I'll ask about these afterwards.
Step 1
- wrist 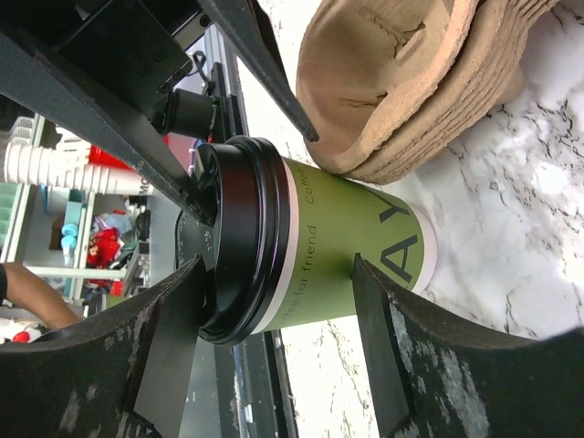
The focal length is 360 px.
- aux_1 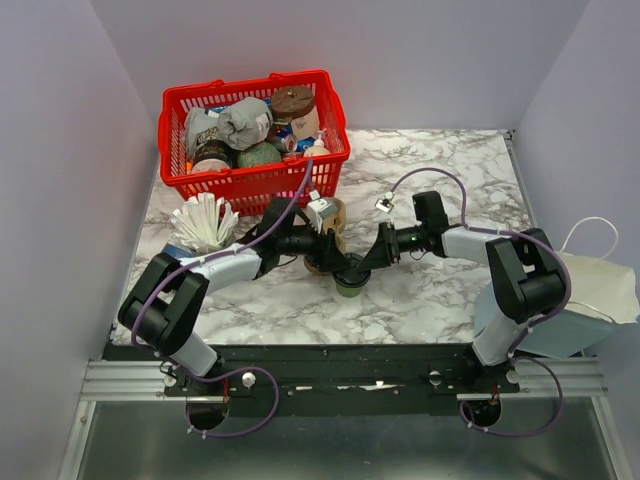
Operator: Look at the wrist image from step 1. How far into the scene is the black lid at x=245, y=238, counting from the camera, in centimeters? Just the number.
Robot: 12.7
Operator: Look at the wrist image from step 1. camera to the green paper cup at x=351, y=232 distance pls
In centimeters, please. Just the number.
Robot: 15.1
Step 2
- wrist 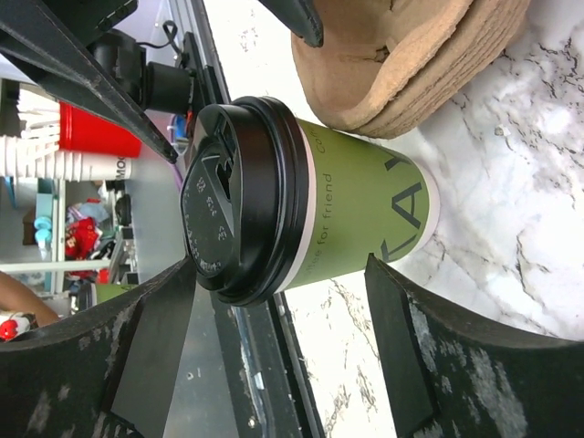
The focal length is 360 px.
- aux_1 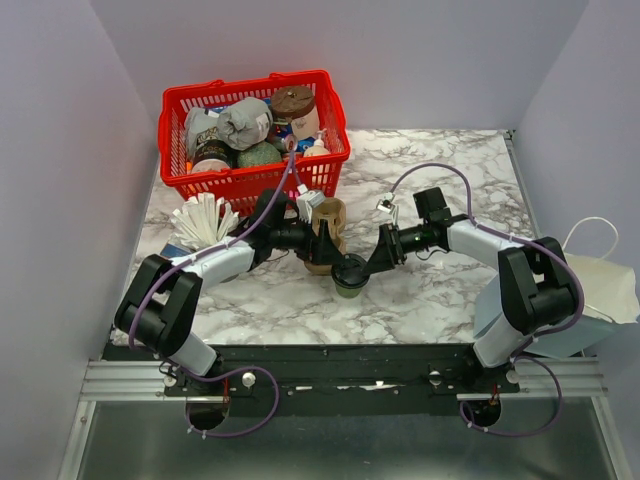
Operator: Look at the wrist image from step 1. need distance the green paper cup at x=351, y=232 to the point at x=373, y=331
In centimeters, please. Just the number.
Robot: 4.7
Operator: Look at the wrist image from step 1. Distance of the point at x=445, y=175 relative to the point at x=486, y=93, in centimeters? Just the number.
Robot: 7.3
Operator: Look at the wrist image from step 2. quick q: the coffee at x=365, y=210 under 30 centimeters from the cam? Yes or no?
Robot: Yes.
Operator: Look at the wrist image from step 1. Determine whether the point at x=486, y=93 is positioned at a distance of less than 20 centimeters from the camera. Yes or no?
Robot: Yes.
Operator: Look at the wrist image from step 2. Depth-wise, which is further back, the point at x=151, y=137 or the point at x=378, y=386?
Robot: point at x=378, y=386
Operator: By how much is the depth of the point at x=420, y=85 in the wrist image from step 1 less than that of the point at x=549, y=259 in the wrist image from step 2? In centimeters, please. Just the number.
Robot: 3.3
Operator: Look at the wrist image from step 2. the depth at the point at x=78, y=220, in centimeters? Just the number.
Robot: 204.1
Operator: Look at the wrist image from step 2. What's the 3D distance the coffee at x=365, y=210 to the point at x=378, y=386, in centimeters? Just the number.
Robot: 14.1
